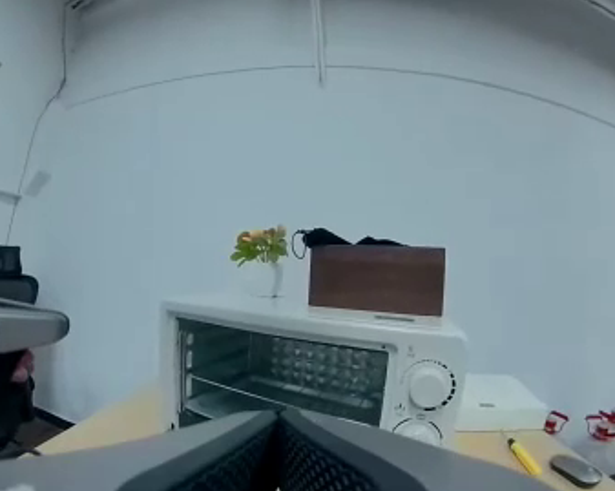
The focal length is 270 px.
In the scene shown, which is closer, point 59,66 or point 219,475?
point 219,475

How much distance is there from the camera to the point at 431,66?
1328mm

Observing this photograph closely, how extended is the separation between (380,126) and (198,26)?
1284 millimetres

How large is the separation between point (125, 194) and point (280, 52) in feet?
3.696

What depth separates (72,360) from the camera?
1.164m

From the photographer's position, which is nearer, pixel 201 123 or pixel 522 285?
pixel 522 285

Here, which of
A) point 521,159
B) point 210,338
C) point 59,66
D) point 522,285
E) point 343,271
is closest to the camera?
point 343,271

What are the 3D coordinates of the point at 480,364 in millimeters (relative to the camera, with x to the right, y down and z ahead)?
(801, 516, 1088)

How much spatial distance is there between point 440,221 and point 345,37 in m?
1.117

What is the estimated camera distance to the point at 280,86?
132.7 cm

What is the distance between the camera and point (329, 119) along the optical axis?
1.288 meters

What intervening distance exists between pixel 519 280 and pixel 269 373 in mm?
1230

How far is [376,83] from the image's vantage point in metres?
1.315

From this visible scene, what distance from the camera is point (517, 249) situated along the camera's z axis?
1.165 metres

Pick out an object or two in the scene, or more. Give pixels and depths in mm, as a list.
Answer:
- oven (314, 364): 550 mm

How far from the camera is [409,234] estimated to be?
3.904 ft

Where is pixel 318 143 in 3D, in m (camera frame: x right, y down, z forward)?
(0.055, -0.477, 1.270)

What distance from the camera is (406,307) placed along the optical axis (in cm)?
38.0
